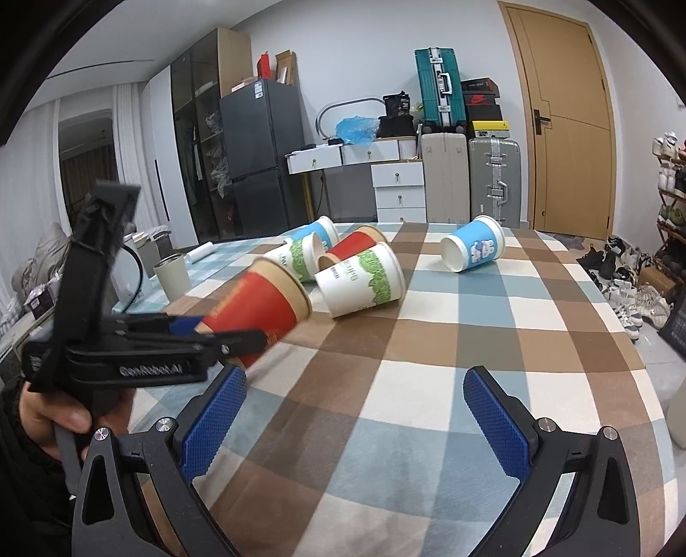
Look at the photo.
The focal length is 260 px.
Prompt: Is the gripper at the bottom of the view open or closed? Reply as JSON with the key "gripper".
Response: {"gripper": "open"}

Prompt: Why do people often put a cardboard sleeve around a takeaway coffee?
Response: To protect hands from heat

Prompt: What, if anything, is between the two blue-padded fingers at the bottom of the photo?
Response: Nothing, just tablecloth behind them

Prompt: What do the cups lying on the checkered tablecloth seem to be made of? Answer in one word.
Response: Paper

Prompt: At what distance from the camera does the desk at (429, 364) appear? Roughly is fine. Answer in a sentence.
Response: The camera is 0.2 m from the desk at (429, 364).

